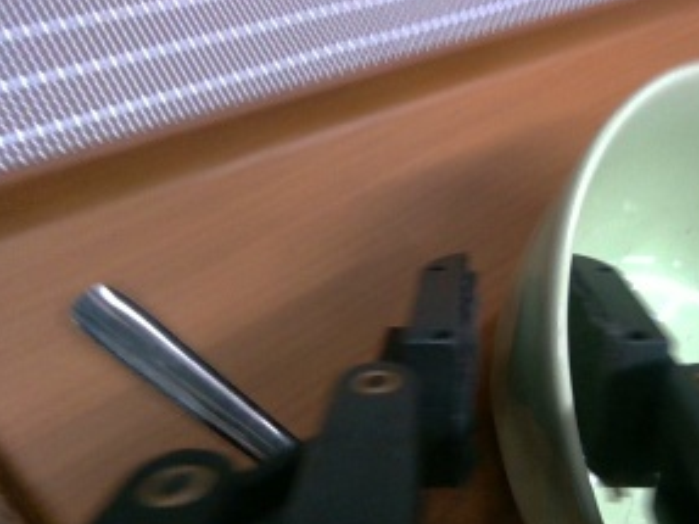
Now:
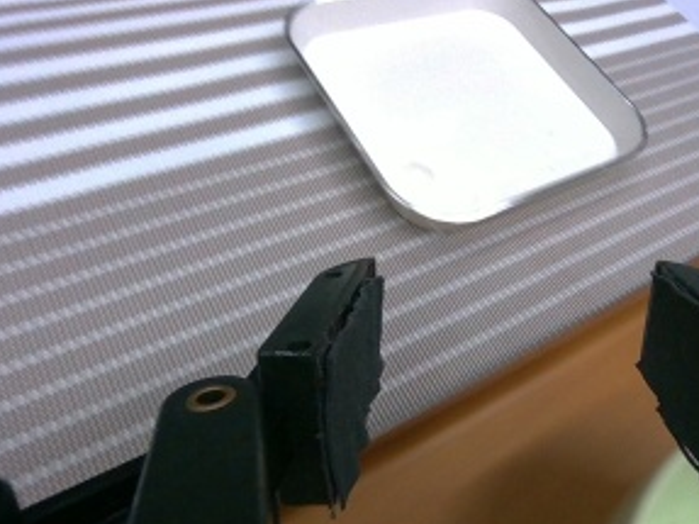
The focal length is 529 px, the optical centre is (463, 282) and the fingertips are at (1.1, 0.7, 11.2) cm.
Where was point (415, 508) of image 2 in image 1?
[292, 211]
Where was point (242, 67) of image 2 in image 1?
out of view
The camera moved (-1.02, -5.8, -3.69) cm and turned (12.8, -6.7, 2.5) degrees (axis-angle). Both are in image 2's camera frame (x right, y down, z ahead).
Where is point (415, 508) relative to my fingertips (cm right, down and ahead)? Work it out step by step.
In image 1: (292, 211)
Lens distortion: small
With the camera's turn undone = (292, 211) rotated by (-12.8, 6.7, -2.5) degrees = (359, 336)
Disparity in y = 336 - 508 = -172 px
Pixels from centre = 336 - 282 = 54 px
Depth = (focal length * move down - pixels from centre * move ahead) / disparity = (529 * (-5.8) - 54 * (-3.69)) / (-172) = (-3068.2 - (-199.26)) / (-172) = -2868.94 / (-172) = 16.7 cm
Right of the camera = (x - centre x) * depth / focal length = (415 - 463) * 16.7 / 529 = -1.5 cm
Down from the camera = (y - centre y) * depth / focal length = (508 - 282) * 16.7 / 529 = 7.1 cm
Offset = (right, down, depth) - fingertips = (-1.5, 7.1, 16.7) - (1.1, 0.7, 11.2) = (-2.6, 6.4, 5.5) cm
Would the fingertips close on that exact spot? no
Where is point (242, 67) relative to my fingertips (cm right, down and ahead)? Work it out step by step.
In image 1: out of view, so can't triangulate
Depth by eye: about 25.5 cm
Right of the camera = (x - centre x) * depth / focal length = (242 - 463) * 25.5 / 529 = -10.7 cm
Down from the camera = (y - centre y) * depth / focal length = (67 - 282) * 25.5 / 529 = -10.4 cm
Offset = (right, down, depth) - fingertips = (-10.7, -10.4, 25.5) - (1.1, 0.7, 11.2) = (-11.8, -11.1, 14.3) cm
Would the fingertips close on that exact spot? no
